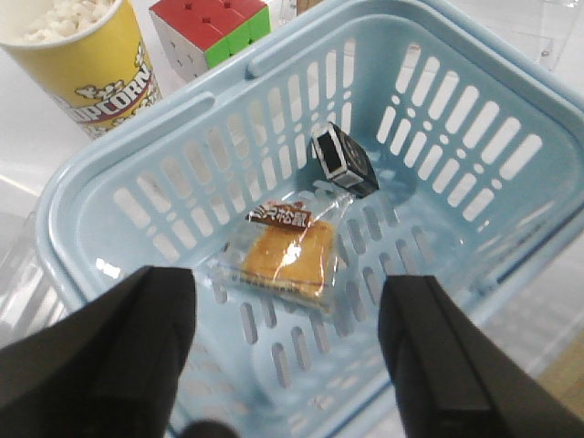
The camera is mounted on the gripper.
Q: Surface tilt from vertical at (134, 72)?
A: 6 degrees
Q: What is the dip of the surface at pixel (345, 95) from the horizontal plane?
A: 86 degrees
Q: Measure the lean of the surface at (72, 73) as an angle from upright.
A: 6 degrees
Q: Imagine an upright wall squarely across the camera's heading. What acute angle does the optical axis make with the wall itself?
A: 23 degrees
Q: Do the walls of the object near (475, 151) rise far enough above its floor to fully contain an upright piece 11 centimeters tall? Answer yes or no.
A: yes
